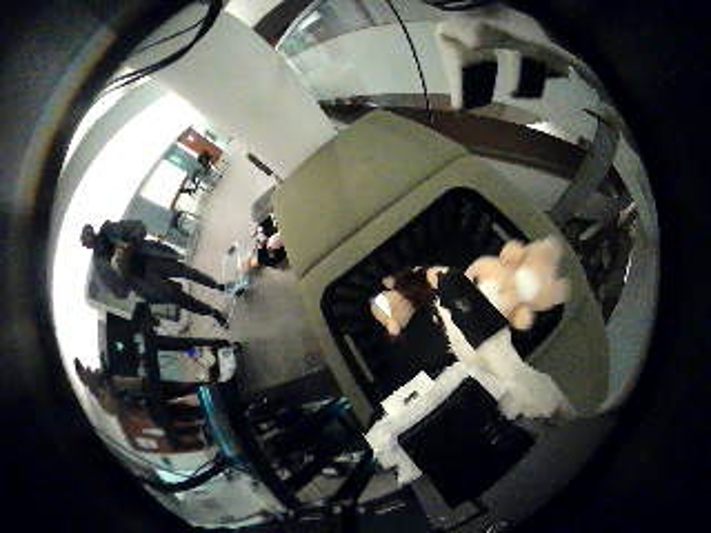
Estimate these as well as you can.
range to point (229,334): 1.392 m
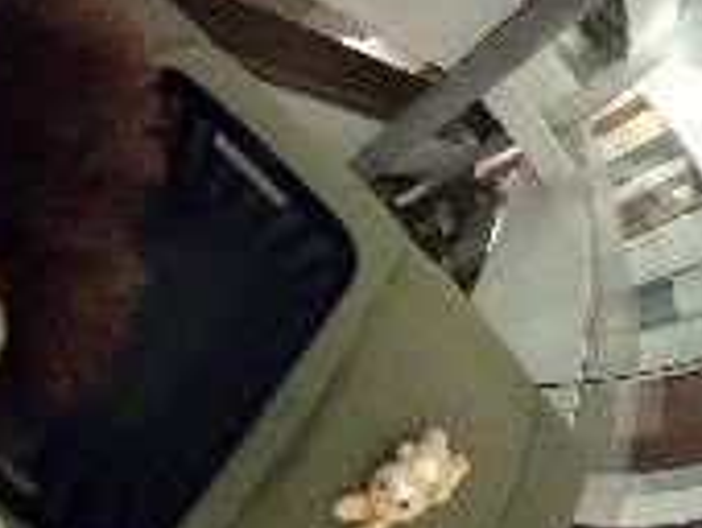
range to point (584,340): 2.351 m
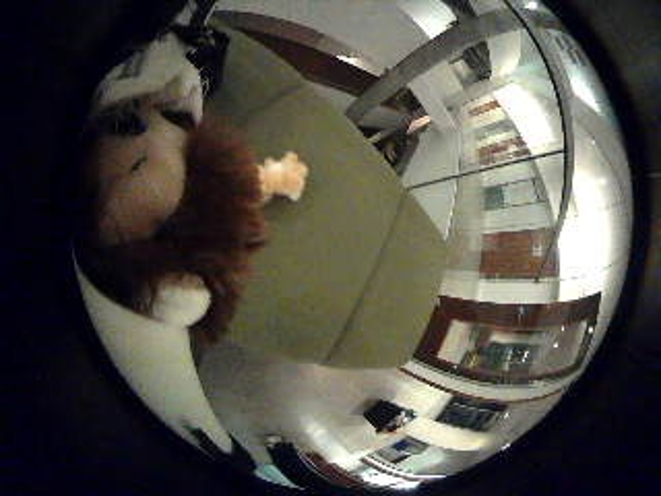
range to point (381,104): 4.656 m
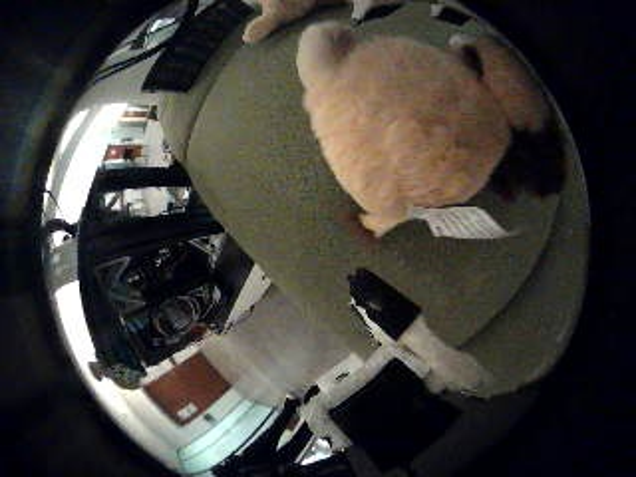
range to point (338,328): 0.150 m
